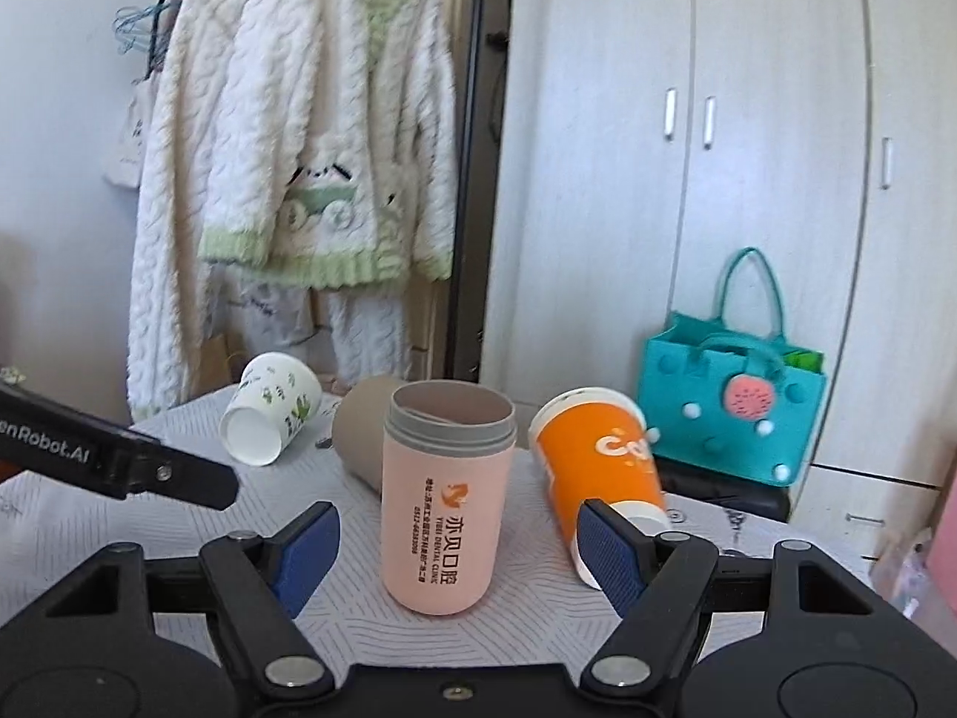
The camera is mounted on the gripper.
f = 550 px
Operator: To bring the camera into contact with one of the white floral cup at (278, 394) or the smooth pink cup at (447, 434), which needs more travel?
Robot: The white floral cup.
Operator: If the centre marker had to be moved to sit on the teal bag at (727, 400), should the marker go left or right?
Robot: Right.
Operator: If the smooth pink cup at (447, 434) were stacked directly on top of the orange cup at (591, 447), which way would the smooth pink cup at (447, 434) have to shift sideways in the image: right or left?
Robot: Right.
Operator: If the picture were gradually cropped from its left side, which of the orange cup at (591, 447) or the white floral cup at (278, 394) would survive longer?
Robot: The orange cup.
